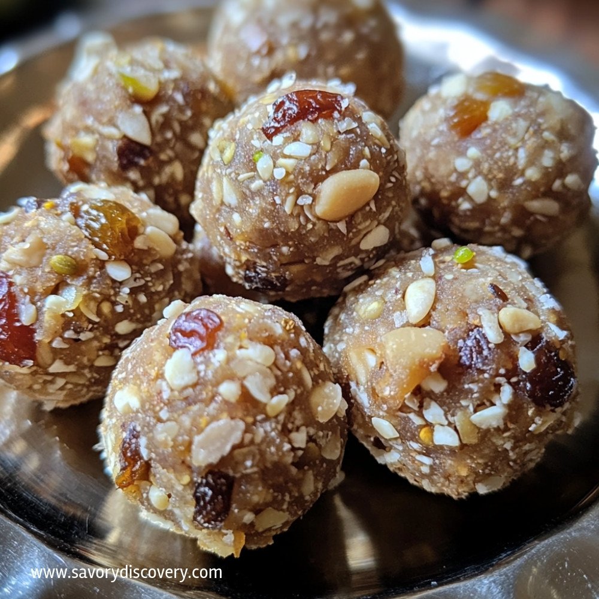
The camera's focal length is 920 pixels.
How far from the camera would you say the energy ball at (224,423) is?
0.132 meters
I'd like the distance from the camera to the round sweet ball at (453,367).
0.139 meters
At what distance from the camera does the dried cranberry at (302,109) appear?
0.146 meters
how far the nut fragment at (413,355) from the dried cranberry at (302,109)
0.043 meters
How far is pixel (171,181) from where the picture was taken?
0.172 meters
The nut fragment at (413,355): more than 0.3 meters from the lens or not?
no
